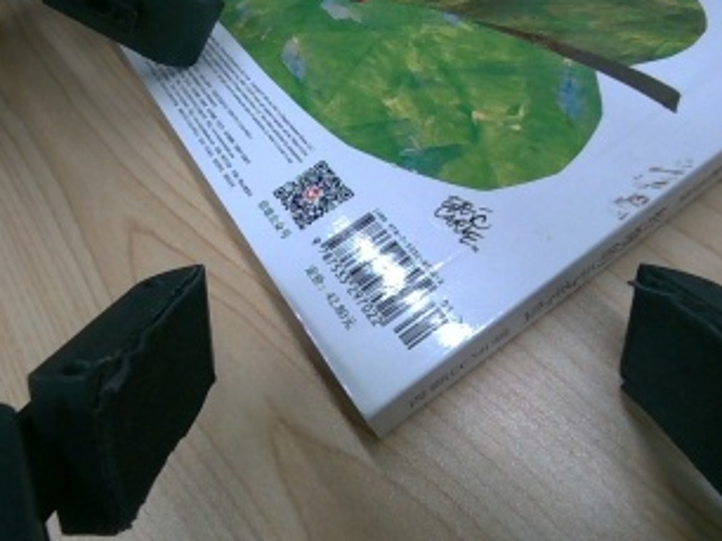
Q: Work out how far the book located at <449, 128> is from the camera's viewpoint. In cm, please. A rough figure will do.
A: 12
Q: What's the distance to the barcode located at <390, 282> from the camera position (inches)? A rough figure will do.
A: 4
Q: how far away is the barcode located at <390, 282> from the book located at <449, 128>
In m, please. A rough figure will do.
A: 0.04
